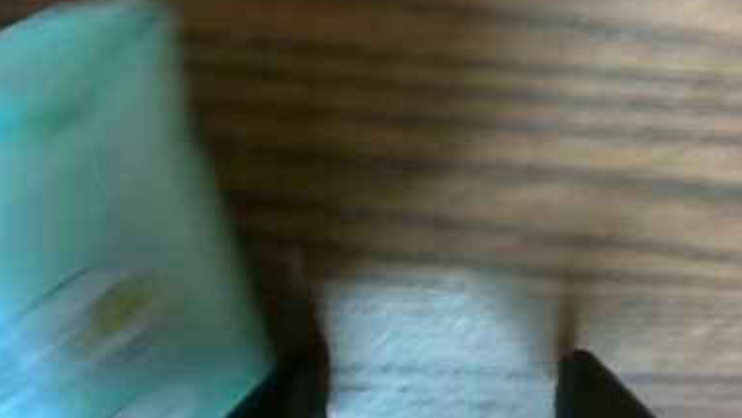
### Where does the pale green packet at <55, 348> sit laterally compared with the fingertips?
5.0 cm left

